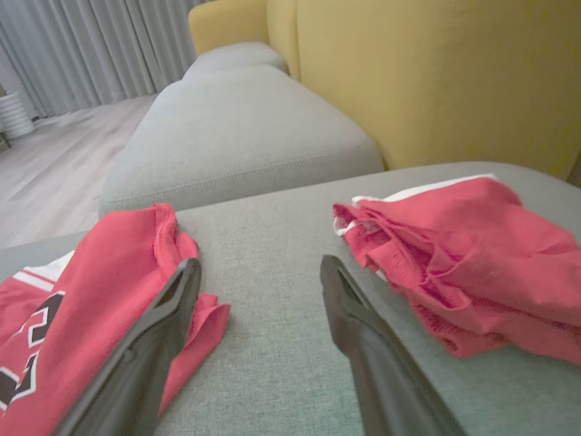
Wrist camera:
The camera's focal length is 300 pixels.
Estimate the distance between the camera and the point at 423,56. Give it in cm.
It's 47.5 centimetres away.
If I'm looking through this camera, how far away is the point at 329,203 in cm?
That's 34.2 centimetres.
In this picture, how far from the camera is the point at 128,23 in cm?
About 287.2 centimetres from the camera.
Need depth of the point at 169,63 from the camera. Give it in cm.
Roughly 312.1 centimetres.
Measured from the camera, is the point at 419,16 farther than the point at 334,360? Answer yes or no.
Yes
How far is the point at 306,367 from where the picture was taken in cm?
About 17.8 centimetres.
